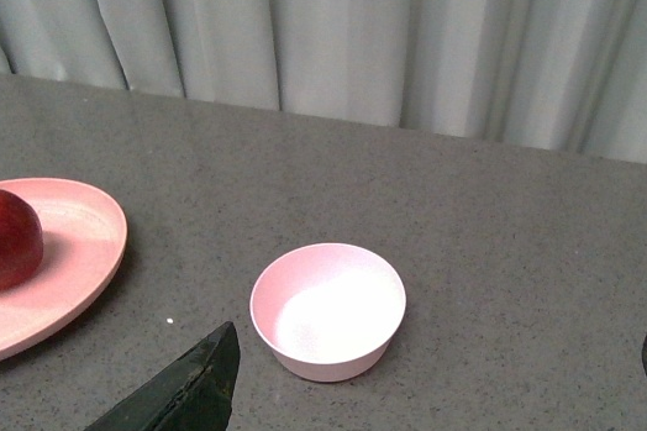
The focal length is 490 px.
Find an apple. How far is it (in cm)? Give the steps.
Position in the image: (19, 231)
Edges: (19, 198), (19, 283)
Size in the image = 283 - 198 = 85 px
Physical size ~ 7.4 cm
Distance from the camera = focal length * physical size / size in the image = 490 * 7.4 / 85 = 42.7 cm
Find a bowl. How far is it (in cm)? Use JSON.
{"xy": [326, 305], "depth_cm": 43.5}
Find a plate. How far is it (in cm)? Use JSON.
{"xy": [83, 221], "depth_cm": 49.2}
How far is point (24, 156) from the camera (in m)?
0.587
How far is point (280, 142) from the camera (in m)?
0.643
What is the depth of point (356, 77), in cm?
66.0
